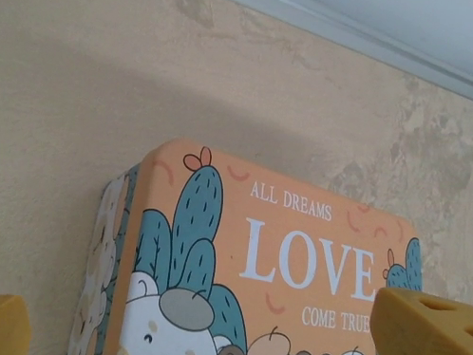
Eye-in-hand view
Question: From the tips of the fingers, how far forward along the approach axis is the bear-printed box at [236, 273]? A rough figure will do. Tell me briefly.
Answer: Roughly 0.04m ahead of the tips.

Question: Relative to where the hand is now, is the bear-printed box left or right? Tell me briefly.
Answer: Should be right.

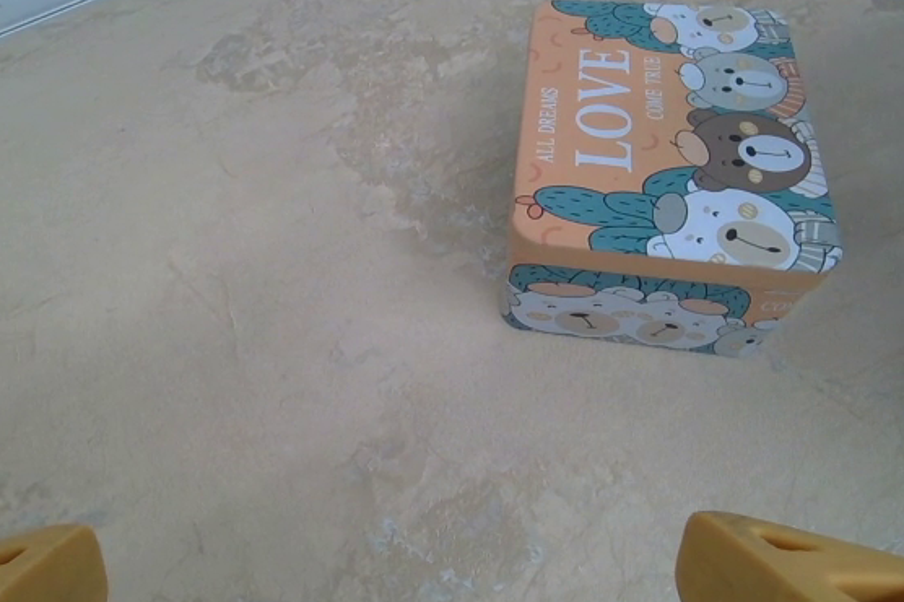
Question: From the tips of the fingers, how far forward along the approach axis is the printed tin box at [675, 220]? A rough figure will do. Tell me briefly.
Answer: Roughly 0.18m ahead of the tips.

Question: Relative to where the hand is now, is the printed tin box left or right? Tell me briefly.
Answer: Should be right.

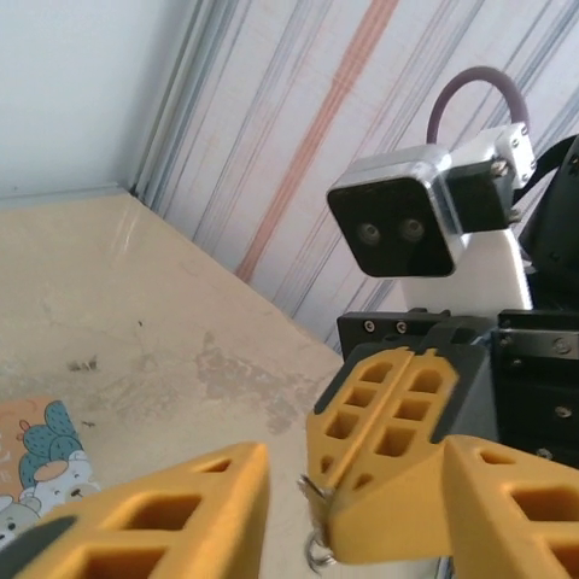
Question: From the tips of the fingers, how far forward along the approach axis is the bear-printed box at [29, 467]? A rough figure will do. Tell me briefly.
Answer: Roughly 0.16m ahead of the tips.

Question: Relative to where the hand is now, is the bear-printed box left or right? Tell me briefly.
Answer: Should be left.

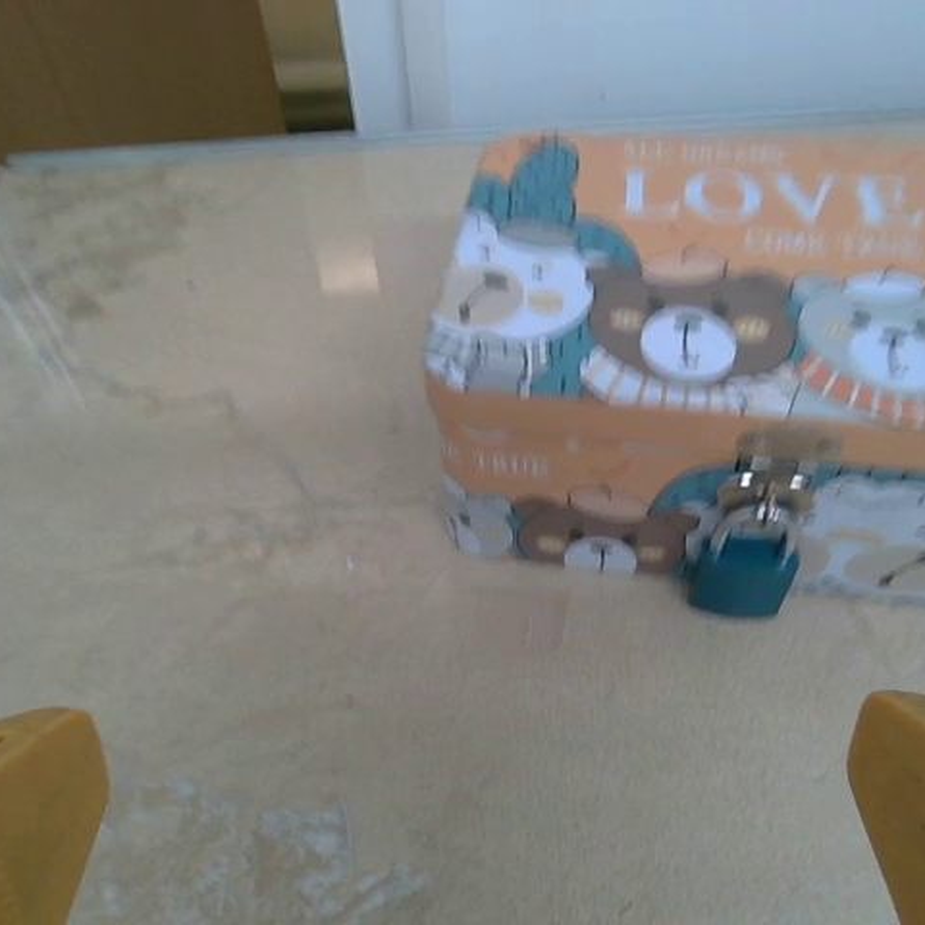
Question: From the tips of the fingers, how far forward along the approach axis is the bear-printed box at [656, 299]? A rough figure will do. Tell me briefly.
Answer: Roughly 0.12m ahead of the tips.

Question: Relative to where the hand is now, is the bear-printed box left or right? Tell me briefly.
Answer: Should be right.

